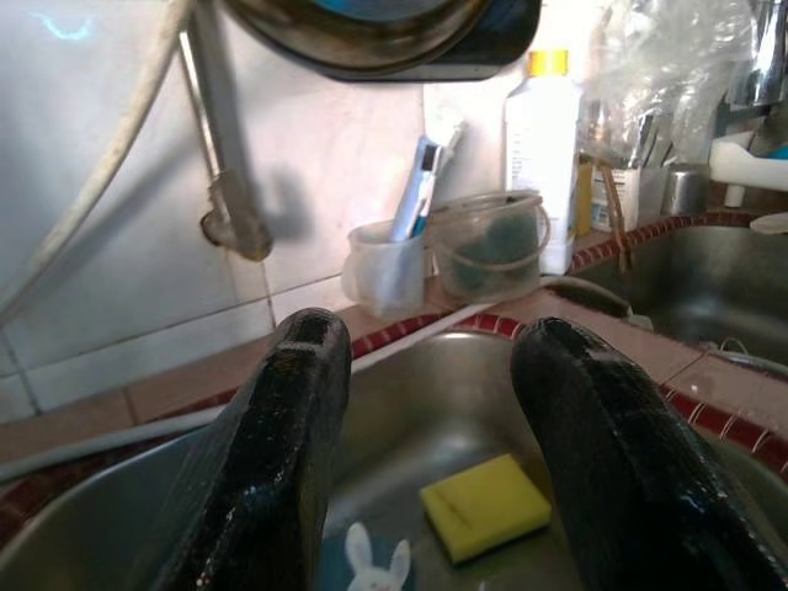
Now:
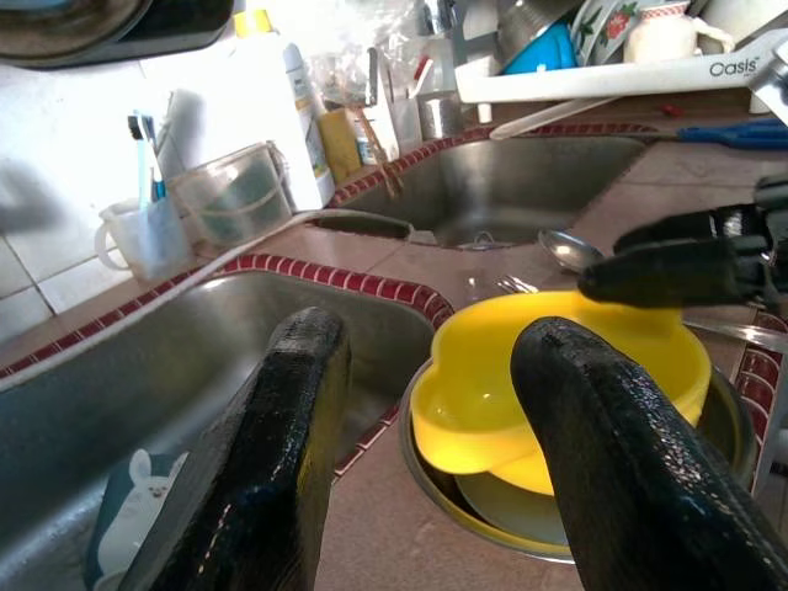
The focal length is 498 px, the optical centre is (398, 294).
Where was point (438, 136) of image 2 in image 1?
[675, 211]
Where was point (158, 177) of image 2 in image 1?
[424, 212]
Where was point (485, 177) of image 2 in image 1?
[721, 268]
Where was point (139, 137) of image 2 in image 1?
[428, 168]
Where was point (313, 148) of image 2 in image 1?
[573, 207]
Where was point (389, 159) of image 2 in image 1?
[626, 229]
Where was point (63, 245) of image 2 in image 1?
[304, 262]
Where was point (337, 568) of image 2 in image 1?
out of view
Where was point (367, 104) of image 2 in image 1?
[628, 166]
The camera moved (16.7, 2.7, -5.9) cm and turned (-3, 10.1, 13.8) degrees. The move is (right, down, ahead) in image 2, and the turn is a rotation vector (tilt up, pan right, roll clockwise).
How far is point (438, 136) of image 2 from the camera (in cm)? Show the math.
Match in image 1: (675, 211)
Lens distortion: small
Without the rotation = (675, 211) rotated by (3, -10.1, -13.8) degrees = (544, 141)
Disparity in x = 544 - 438 = 106 px
Pixels from centre = 544 - 398 = 146 px
Depth = (focal length × move right - pixels from centre × move ahead) / disparity = (498 × 16.7 - 146 × (-5.9)) / 106 = (8316.6 - (-861.4)) / 106 = 9178 / 106 = 86.6 cm
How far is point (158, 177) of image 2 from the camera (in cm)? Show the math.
Match in image 1: (424, 212)
Lens distortion: small
Without the rotation = (424, 212) rotated by (3, -10.1, -13.8) degrees = (313, 191)
Disparity in x = 313 - 158 = 155 px
Pixels from centre = 313 - 398 = -85 px
Depth = (focal length × move right - pixels from centre × move ahead) / disparity = (498 × 16.7 - (-85) × (-5.9)) / 155 = (8316.6 - 501.5) / 155 = 7815.1 / 155 = 50.4 cm
